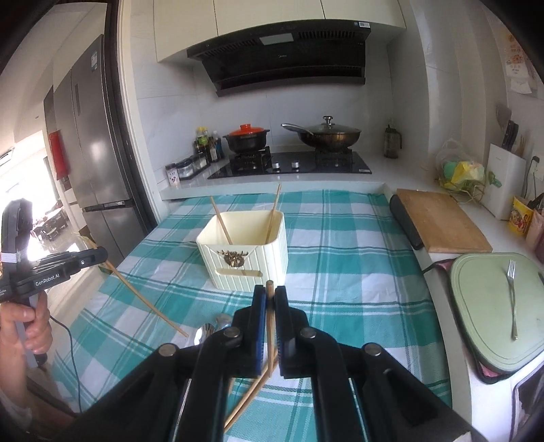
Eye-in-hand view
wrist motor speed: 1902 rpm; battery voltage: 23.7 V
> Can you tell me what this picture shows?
It shows a kitchen where a dark gripper reaches over a teal and white checked cloth with chopsticks, spoons and a cream holder on it, in front of a stove with cookware.
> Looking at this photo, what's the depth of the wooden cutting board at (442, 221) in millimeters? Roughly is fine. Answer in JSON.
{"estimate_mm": 397}
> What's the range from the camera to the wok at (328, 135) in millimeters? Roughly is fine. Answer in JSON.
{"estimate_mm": 797}
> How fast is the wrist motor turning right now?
1902 rpm
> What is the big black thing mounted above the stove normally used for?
It is a range hood, used to draw away smoke and steam from cooking.
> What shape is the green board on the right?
It is a rectangle with rounded corners.
